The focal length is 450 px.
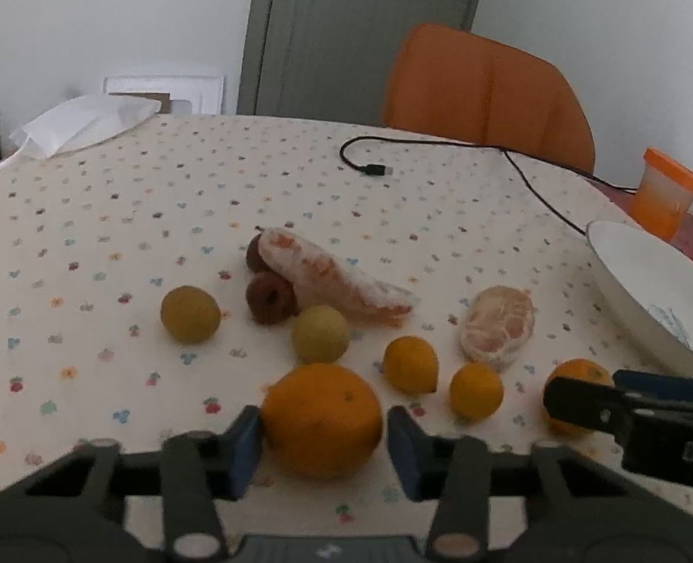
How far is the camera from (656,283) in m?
0.342

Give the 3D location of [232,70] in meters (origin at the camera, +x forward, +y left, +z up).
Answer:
(1.476, 0.412, 0.789)

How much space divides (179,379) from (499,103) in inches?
31.75

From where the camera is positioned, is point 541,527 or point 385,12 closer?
point 541,527

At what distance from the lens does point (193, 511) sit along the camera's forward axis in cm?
6.6

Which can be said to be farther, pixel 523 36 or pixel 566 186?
pixel 523 36

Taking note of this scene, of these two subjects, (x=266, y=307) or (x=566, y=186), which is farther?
(x=566, y=186)

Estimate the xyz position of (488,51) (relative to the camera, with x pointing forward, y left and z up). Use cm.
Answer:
(74.8, -27.8, 45.0)

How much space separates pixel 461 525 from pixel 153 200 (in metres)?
0.286

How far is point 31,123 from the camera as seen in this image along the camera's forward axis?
29.4 centimetres

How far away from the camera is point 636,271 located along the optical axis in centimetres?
34.3

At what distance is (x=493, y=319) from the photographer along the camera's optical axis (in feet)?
0.753

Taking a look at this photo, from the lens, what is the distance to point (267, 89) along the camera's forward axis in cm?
154.9

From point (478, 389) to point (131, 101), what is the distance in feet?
1.353

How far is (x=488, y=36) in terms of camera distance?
1.477 metres

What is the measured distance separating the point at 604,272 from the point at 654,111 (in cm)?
95.3

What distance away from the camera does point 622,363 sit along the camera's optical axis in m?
0.248
